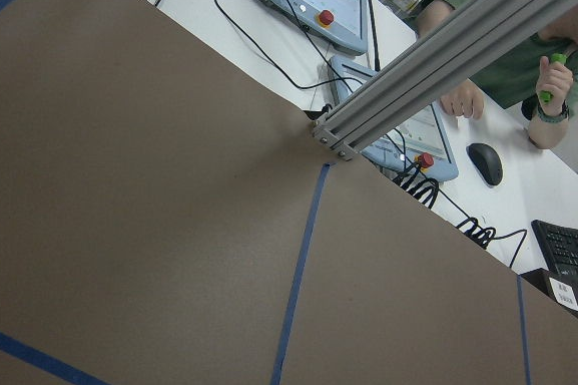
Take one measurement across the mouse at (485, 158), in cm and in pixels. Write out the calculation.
Actual span ≈ 10.2 cm
Edges: (475, 143), (500, 181)
Apparent span = √((500 − 475)² + (181 − 143)²) = 45 px
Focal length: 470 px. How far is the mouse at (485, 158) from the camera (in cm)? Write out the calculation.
Distance = focal length × actual span ÷ apparent span = 470 × 10.2 ÷ 45 = 106.5 cm
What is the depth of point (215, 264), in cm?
45.0
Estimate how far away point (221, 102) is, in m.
0.557
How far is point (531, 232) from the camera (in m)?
1.074
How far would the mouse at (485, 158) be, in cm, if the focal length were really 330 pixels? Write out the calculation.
Distance = focal length × actual span ÷ apparent span = 330 × 10.2 ÷ 45 = 74.8 cm
